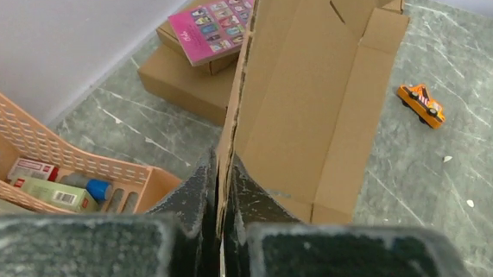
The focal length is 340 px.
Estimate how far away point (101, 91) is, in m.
0.640
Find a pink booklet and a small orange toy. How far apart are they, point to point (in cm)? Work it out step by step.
Pink booklet: pixel (209, 31), depth: about 56.8 cm
Small orange toy: pixel (413, 96), depth: about 56.2 cm
Offset in the image plane: about 36.0 cm
Depth offset = 56.8 - 56.2 = 0.6 cm
Straight-line distance = sqrt(offset in the image plane^2 + depth offset^2) = sqrt(36.0^2 + 0.6^2) = 36.0 cm
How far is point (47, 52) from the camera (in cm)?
56.0
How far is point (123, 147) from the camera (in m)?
0.569
